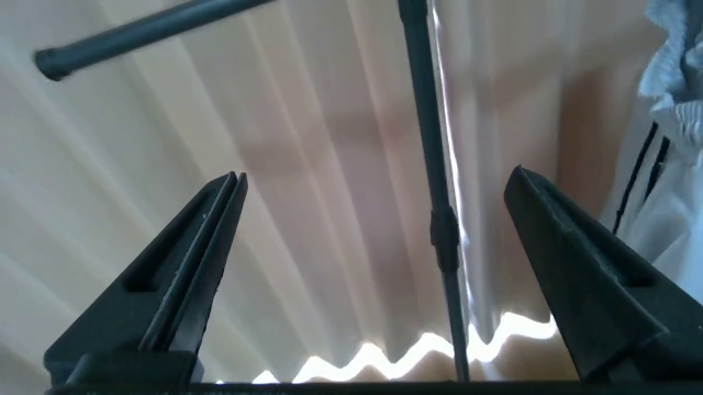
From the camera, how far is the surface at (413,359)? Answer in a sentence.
I'd estimate 39.8 inches.

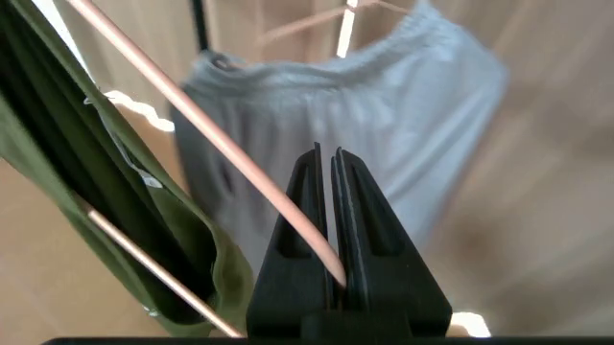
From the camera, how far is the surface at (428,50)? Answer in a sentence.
I'd estimate 12.4 inches.

